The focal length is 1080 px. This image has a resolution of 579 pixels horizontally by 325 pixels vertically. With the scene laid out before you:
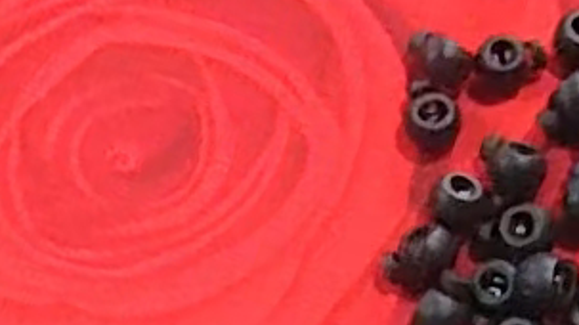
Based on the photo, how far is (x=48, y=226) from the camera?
0.976 feet

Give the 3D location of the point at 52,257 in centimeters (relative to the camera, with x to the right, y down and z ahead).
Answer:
(-6.3, 2.5, 29.4)

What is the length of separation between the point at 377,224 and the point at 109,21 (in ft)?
0.328

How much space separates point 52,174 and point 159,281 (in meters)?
0.044

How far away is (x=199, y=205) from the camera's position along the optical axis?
0.977 feet

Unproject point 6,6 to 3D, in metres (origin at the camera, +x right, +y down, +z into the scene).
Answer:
(-0.082, -0.045, 0.325)

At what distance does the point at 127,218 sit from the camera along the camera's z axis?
29.8 centimetres

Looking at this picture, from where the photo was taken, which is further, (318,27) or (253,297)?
(318,27)

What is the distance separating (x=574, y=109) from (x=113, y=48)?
132 mm

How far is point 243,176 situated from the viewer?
30.0cm

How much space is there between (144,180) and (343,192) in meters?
0.055

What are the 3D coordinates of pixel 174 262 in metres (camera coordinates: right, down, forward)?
(-0.031, 0.027, 0.293)

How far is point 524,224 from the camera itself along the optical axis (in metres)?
0.273

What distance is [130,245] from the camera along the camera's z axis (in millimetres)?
295

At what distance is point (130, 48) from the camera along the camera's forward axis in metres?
0.318

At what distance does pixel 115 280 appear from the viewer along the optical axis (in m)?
0.291

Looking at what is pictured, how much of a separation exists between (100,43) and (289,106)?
2.31 inches

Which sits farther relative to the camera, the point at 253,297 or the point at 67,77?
the point at 67,77

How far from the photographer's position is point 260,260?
29.0 centimetres

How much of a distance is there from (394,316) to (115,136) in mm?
93
